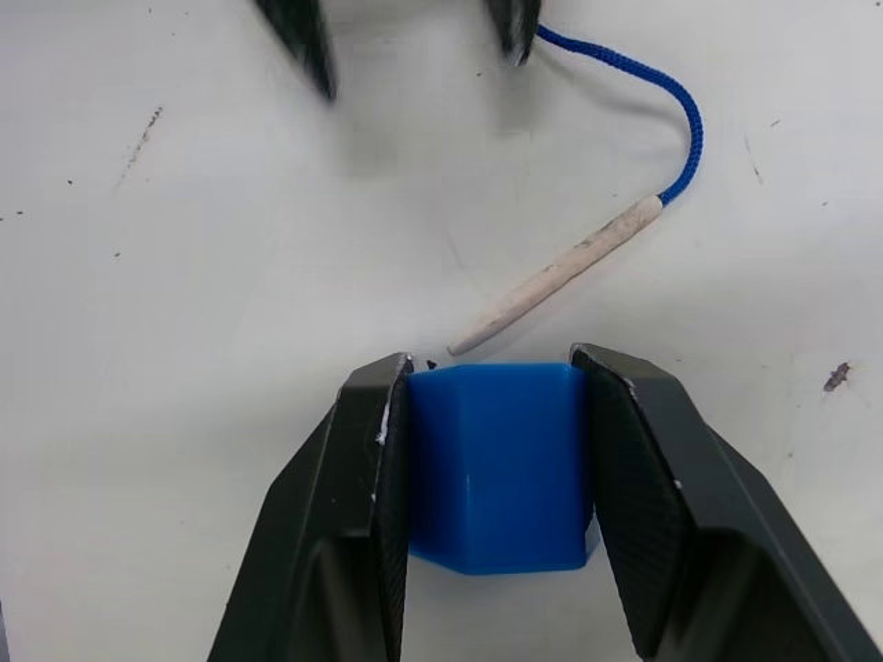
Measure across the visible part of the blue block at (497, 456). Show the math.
True span ~ 2.9 cm
Opposite edges: (494, 364), (501, 571)
Apparent span = sqrt((501 - 494)**2 + (571 - 364)**2) = 207 px
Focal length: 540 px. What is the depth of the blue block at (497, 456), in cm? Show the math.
Depth = focal length * true span / apparent span = 540 * 2.9 / 207 = 7.6 cm
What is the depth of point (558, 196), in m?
0.11
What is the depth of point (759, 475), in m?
0.06
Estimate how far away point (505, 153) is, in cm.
11.6
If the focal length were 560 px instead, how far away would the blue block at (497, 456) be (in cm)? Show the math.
Depth = focal length * true span / apparent span = 560 * 2.9 / 207 = 7.8 cm
